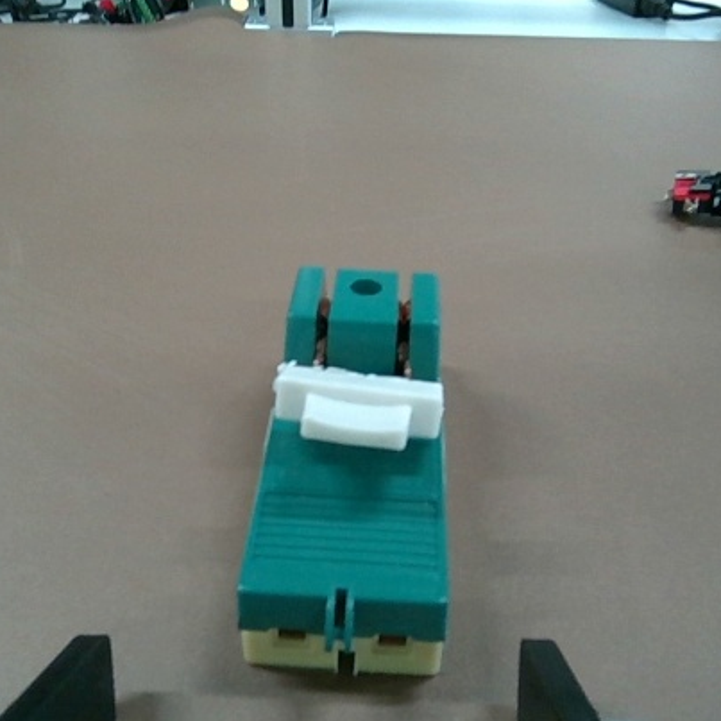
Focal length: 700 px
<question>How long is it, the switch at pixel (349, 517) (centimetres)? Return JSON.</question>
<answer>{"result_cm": 10.6}</answer>
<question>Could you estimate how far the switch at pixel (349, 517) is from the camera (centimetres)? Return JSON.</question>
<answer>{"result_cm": 15.2}</answer>
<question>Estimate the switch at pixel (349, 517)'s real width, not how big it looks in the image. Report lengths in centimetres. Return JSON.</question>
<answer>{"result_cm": 4.3}</answer>
